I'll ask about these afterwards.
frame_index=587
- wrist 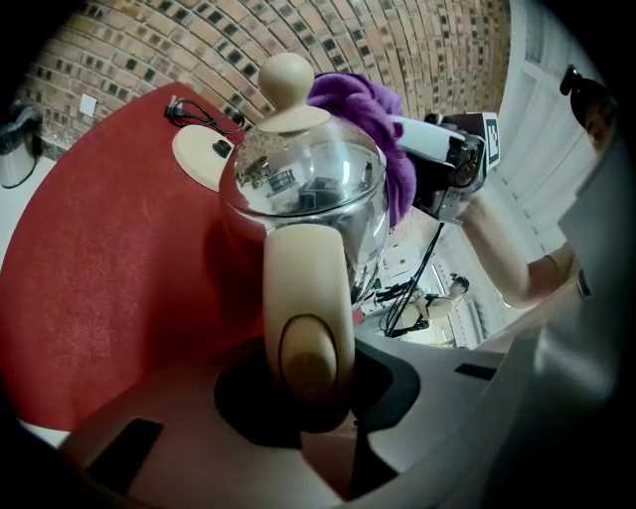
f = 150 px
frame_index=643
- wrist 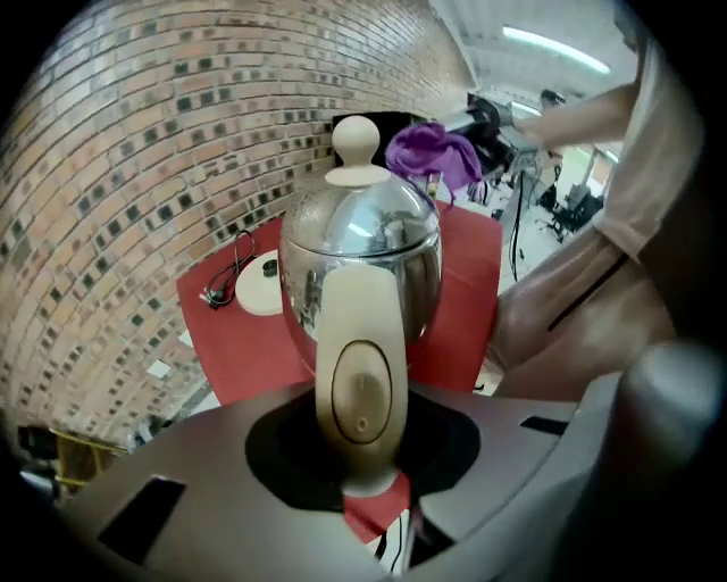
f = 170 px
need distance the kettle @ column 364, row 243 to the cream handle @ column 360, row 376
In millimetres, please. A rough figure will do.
68 millimetres.
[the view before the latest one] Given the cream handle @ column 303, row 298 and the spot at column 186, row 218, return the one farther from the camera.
The spot at column 186, row 218.
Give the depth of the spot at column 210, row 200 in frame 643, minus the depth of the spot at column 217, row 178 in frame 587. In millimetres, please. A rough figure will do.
255 millimetres.
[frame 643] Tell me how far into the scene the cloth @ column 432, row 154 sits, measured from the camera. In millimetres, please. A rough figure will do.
191 millimetres.
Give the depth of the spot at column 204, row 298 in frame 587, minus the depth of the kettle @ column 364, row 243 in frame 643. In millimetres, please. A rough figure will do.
35 millimetres.
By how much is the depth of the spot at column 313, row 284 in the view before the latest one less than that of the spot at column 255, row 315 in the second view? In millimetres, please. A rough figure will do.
179 millimetres.
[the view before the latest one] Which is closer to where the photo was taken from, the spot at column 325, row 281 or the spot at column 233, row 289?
The spot at column 325, row 281.
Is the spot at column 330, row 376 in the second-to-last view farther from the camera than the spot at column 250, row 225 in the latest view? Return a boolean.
False
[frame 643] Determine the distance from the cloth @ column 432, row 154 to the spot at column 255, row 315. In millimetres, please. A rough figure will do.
361 millimetres.
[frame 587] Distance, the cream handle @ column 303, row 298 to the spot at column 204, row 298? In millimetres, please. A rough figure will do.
125 millimetres.
